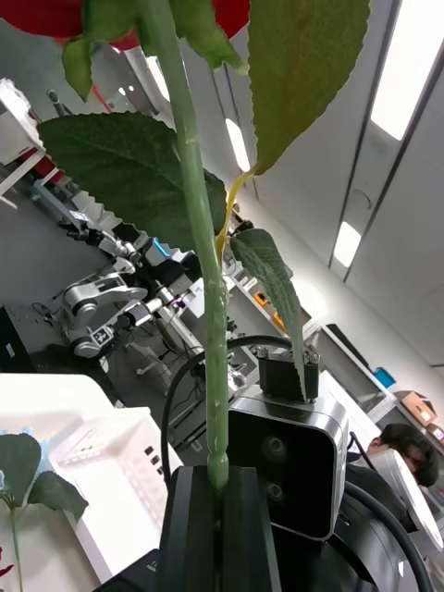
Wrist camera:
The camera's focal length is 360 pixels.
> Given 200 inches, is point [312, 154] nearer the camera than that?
yes
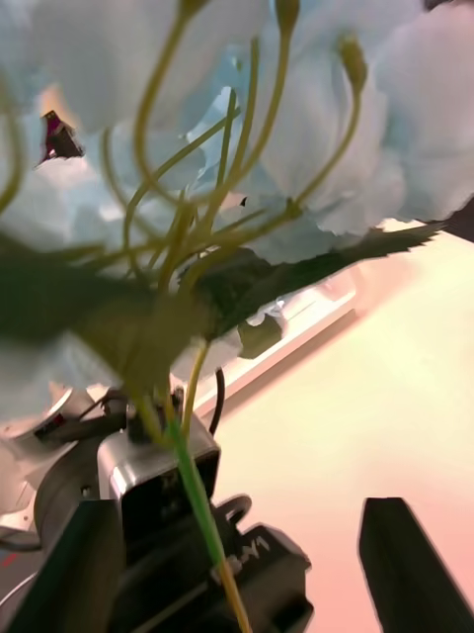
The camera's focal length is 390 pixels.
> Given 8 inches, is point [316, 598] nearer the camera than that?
no
